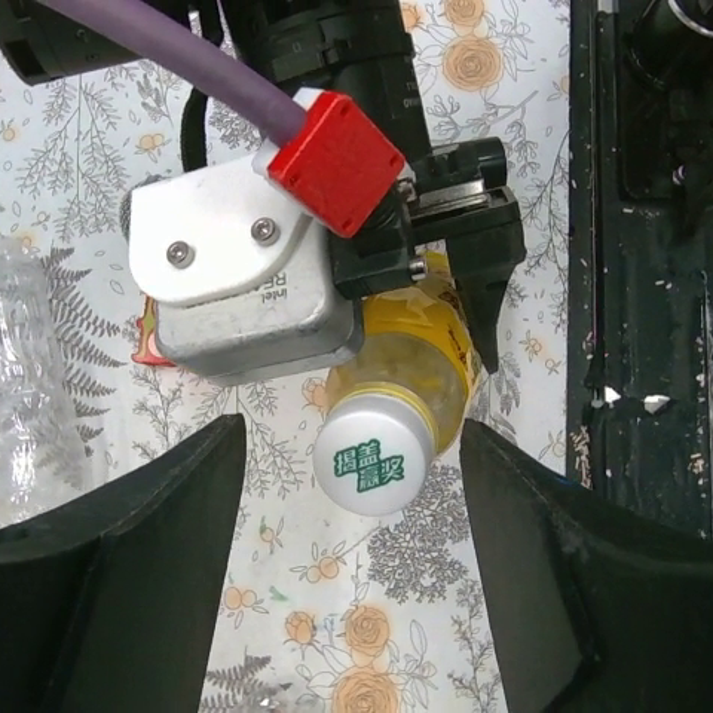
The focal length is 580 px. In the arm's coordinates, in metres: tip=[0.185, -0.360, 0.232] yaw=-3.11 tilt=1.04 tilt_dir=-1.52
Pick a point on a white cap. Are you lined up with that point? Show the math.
White cap: pixel (375, 449)
Where the gripper would land if lowered straight down: (352, 432)
Gap right in the picture ≈ 0.006 m
Gap up in the picture ≈ -0.004 m
Picture right, in the arm's axes = (cos(yaw), sin(yaw)) = (cos(-3.11), sin(-3.11)) = (-1.000, -0.032)
Picture up, in the arm's axes = (-sin(yaw), cos(yaw)) = (0.032, -1.000)
Move = gap right * picture right + gap up * picture up = 0.006 * (-1.000, -0.032) + (-0.004) * (0.032, -1.000) = (-0.006, 0.004) m
Goal = tip + move = (0.185, -0.360) + (-0.006, 0.004) = (0.179, -0.356) m
Distance to move = sqrt((-0.006)^2 + 0.004^2) = 0.007 m
Lined up (within 0.02 m)? 0.007 < 0.02, so yes
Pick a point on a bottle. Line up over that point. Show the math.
Bottle: pixel (18, 444)
Where the gripper would land if lowered straight down: (352, 432)
Gap right in the picture ≈ -0.189 m
Gap up in the picture ≈ -0.002 m
Picture right, in the arm's axes = (cos(yaw), sin(yaw)) = (cos(-3.11), sin(-3.11)) = (-1.000, -0.032)
Picture up, in the arm's axes = (-sin(yaw), cos(yaw)) = (0.032, -1.000)
Move = gap right * picture right + gap up * picture up = -0.189 * (-1.000, -0.032) + (-0.002) * (0.032, -1.000) = (0.189, 0.008) m
Goal = tip + move = (0.185, -0.360) + (0.189, 0.008) = (0.374, -0.352) m
Distance to move = sqrt(0.189^2 + 0.008^2) = 0.189 m
Lined up before the move (within 0.02 m)? 0.189 >= 0.02, so no
